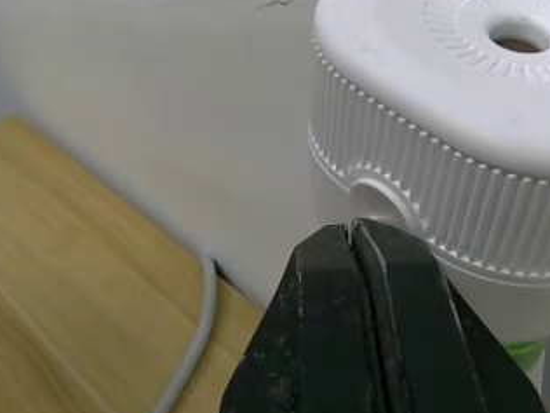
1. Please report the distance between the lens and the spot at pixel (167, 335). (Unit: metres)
Roughly 0.397 m.
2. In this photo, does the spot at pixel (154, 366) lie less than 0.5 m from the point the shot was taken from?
Yes.
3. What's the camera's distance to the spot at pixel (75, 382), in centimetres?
Roughly 37.6 cm.
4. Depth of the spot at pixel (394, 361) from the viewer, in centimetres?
Roughly 6.6 cm.
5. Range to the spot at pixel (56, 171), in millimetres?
Roughly 547 mm.
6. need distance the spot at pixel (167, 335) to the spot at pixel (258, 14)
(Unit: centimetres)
Roughly 20.4 cm.
